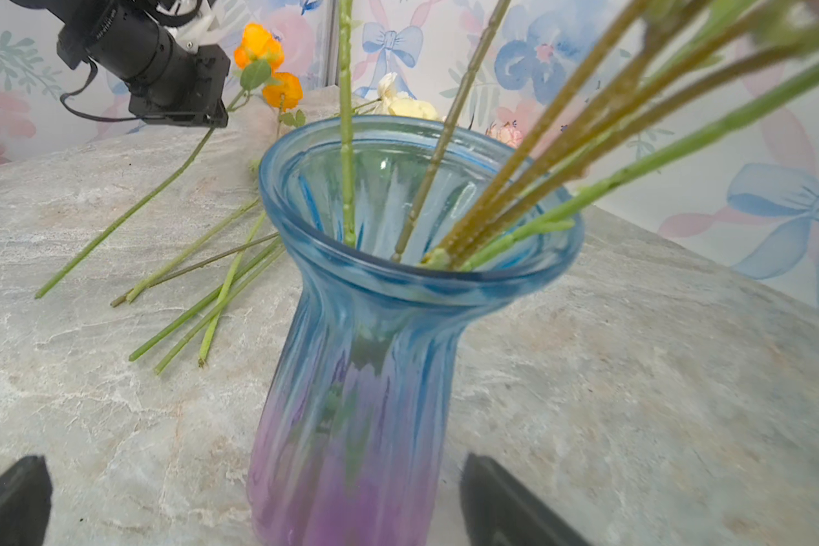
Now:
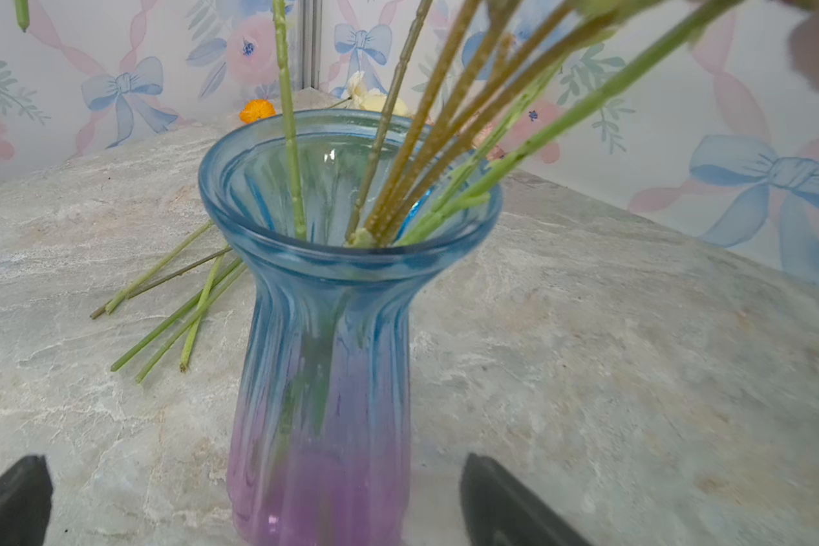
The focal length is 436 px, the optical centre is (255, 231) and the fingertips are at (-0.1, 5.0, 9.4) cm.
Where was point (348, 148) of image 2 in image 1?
[403, 157]
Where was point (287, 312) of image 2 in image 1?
[336, 325]
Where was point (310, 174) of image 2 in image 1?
[363, 181]
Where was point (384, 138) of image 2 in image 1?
[445, 150]
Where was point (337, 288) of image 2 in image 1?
[403, 308]
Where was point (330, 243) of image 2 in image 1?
[388, 257]
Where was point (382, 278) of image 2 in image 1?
[453, 303]
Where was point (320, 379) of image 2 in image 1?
[363, 396]
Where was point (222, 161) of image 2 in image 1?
[280, 162]
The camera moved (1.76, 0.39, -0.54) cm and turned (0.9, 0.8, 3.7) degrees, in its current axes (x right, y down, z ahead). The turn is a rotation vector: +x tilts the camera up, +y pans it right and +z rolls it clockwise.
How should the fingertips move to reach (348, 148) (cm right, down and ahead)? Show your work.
In image 1: (403, 157)
Lens distortion: small
Corrected for the turn = (403, 157) rotated by (-0.9, -0.8, -3.7) degrees = (391, 155)
Shift in x = 391 - 348 = 43 px
Pixels from centre = 391 - 255 = 136 px
Depth = (focal length * move right - pixels from centre * move ahead) / shift = (436 * 1.76 - 136 * (-0.54)) / 43 = (767.36 - (-73.44)) / 43 = 840.8 / 43 = 19.6 cm
Right of the camera ~ 4.1 cm
Down from the camera ~ -3.5 cm
Offset = (right, down, depth) - fingertips = (4.1, -3.5, 19.6) - (-0.1, 5.0, 9.4) = (4.2, -8.5, 10.2) cm
If I closed now, would that point be between the fingertips? no
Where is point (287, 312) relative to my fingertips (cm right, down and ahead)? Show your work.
In image 1: (336, 325)
Lens distortion: small
Corrected for the turn = (336, 325) rotated by (-0.9, -0.8, -3.7) degrees = (336, 327)
Shift in x = 336 - 287 = 49 px
Pixels from centre = 336 - 255 = 81 px
Depth = (focal length * move right - pixels from centre * move ahead) / shift = (436 * 1.76 - 81 * (-0.54)) / 49 = (767.36 - (-43.74)) / 49 = 811.1 / 49 = 16.6 cm
Right of the camera ~ 1.2 cm
Down from the camera ~ 2.9 cm
Offset = (right, down, depth) - fingertips = (1.2, 2.9, 16.6) - (-0.1, 5.0, 9.4) = (1.3, -2.1, 7.2) cm
If I closed now, would that point be between the fingertips? no
